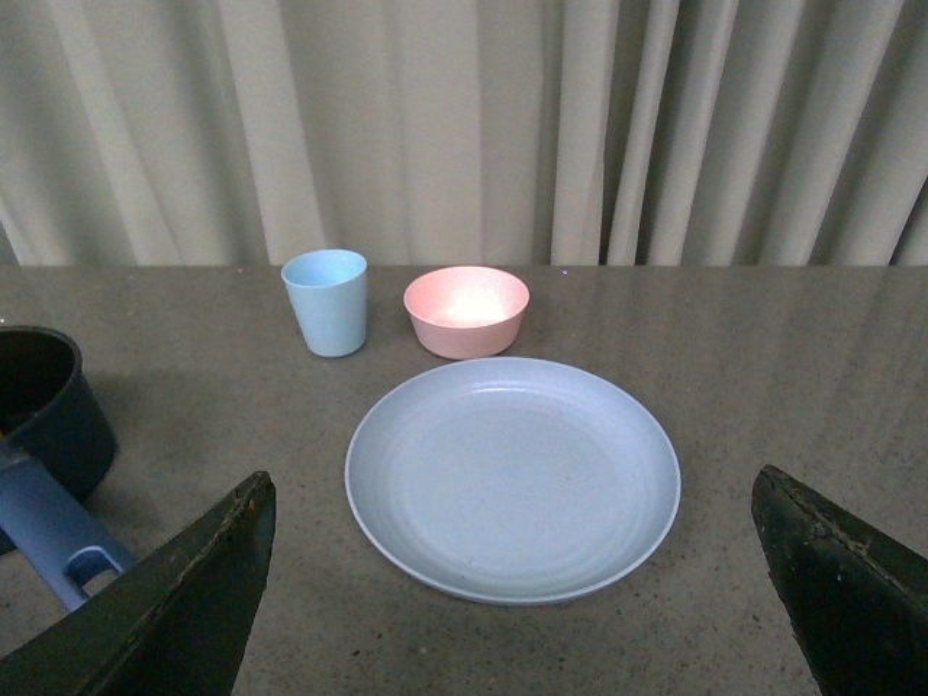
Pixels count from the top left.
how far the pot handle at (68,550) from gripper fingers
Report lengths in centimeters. Distance is 25.9 centimetres.
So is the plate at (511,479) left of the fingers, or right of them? Right, I think.
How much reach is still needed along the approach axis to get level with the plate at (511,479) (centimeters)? 23.3 centimetres along the approach axis.
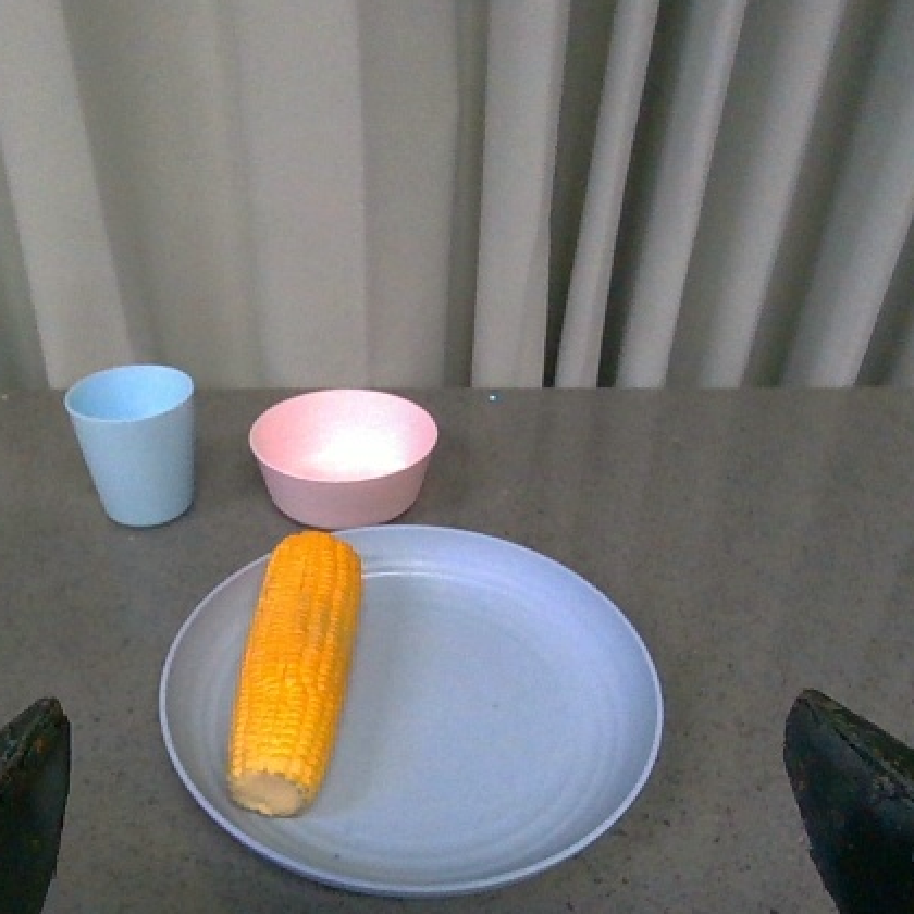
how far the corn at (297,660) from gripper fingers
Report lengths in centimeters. Distance is 28.4 centimetres.
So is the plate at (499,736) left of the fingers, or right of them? Right, I think.
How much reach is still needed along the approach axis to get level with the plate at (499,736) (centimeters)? 21.8 centimetres along the approach axis.
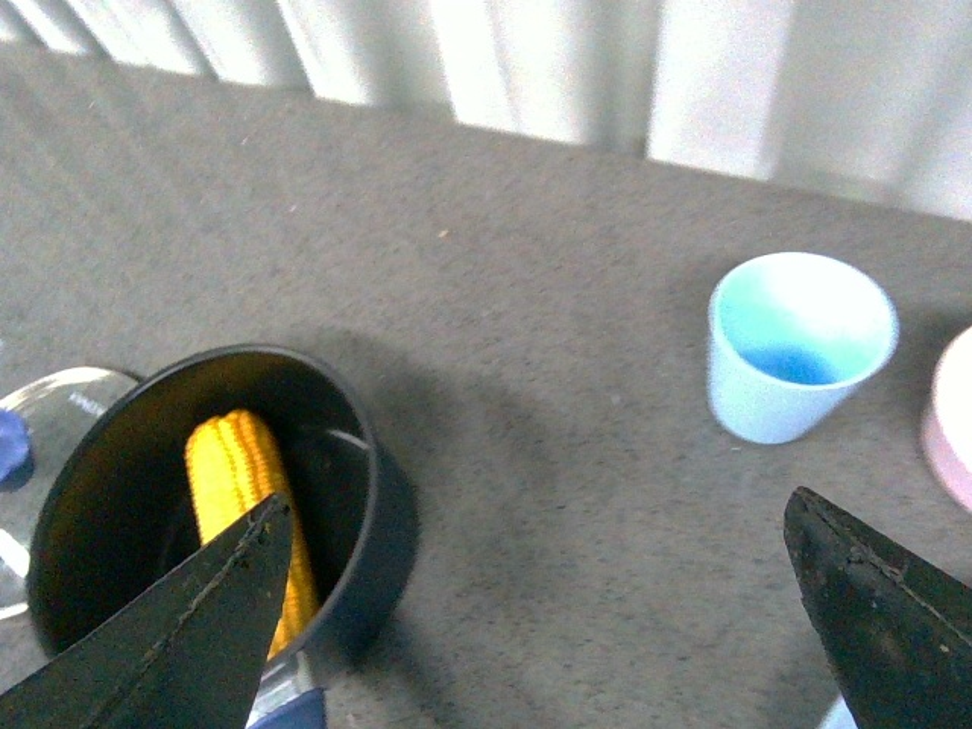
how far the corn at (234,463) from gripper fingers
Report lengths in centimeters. Distance is 26.8 centimetres.
